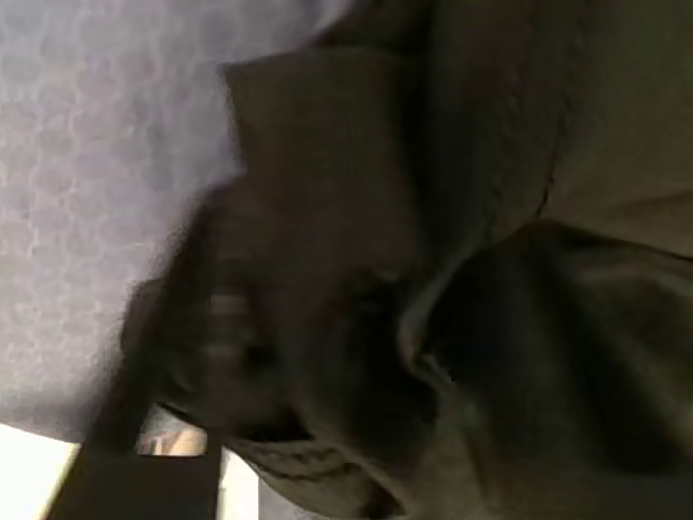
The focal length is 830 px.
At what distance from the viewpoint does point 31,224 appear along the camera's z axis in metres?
0.17

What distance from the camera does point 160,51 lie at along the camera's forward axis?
0.14m

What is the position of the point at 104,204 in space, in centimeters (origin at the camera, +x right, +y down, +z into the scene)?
(-4.8, -1.1, 16.1)

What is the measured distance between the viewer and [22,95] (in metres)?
0.15

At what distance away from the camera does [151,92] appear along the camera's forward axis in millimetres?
149

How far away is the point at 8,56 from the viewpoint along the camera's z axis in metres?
0.15

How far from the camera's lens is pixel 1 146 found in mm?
156

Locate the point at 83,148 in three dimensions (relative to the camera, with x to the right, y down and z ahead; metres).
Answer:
(-0.051, -0.021, 0.155)

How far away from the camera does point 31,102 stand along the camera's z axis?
150 mm

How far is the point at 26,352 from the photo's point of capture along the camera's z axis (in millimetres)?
191

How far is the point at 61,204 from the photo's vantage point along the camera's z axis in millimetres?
162
